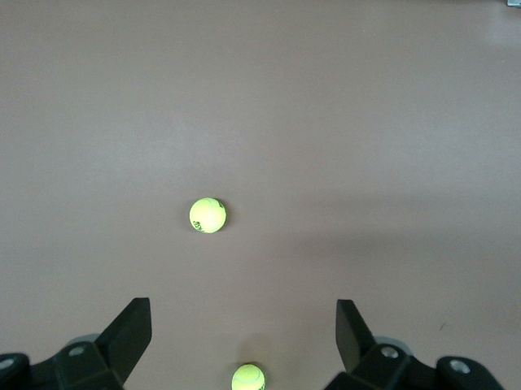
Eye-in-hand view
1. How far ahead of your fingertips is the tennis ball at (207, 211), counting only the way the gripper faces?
Close to 42.1 centimetres.
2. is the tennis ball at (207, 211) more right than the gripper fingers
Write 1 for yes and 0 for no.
0
